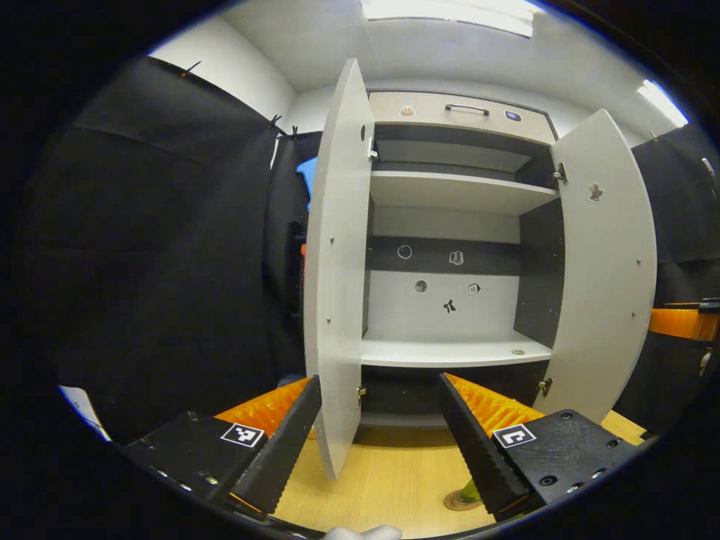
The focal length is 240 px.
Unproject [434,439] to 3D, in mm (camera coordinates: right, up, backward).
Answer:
(204, -566, -510)

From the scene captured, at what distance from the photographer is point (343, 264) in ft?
1.00

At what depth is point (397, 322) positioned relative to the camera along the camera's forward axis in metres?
0.71

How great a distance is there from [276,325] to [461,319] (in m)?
0.81

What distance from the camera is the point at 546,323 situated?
46.0 cm

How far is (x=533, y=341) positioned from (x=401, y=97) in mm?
804

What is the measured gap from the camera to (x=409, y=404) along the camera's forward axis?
54.5cm

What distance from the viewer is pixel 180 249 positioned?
632 mm

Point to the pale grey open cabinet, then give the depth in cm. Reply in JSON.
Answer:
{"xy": [443, 300], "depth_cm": 68.7}

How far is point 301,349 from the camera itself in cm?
104.8

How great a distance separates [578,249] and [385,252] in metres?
0.53

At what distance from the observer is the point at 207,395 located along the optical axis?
2.178 feet

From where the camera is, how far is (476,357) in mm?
463

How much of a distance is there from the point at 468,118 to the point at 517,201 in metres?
0.28

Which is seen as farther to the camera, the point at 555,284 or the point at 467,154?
the point at 467,154

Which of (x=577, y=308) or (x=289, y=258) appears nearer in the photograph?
(x=577, y=308)

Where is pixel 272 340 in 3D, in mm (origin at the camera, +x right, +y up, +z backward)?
(-422, -378, -1047)

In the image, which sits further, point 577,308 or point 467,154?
point 467,154
